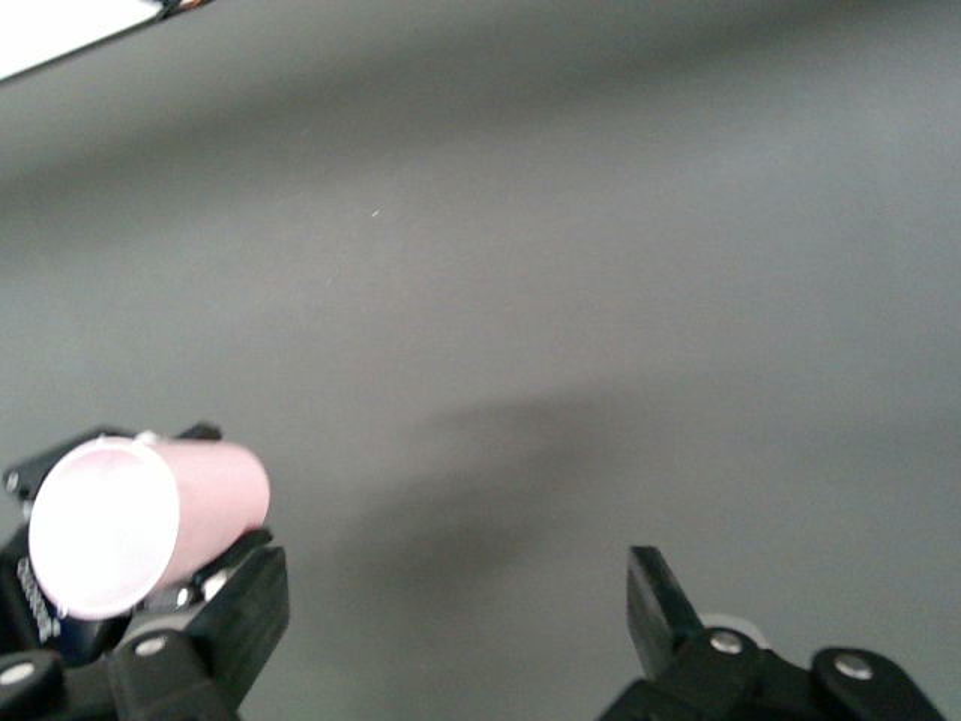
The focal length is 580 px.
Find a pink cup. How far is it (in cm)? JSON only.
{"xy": [95, 524], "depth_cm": 26.9}
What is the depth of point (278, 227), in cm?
59.7
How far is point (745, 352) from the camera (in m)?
0.54
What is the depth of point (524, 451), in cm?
58.8
